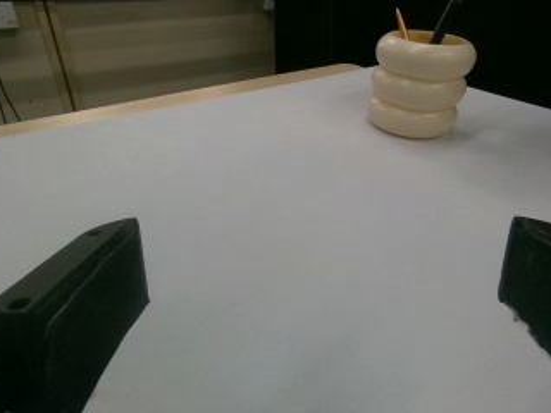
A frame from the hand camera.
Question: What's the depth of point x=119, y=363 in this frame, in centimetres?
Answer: 18.1 centimetres

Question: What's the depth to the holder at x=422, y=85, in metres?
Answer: 0.377 metres

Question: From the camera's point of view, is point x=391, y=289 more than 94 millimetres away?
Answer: yes

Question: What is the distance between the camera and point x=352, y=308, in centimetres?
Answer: 21.3 centimetres

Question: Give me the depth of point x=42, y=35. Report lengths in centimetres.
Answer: 124.0 centimetres

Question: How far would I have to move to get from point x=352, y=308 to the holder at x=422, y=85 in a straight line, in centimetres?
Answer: 26.8 centimetres

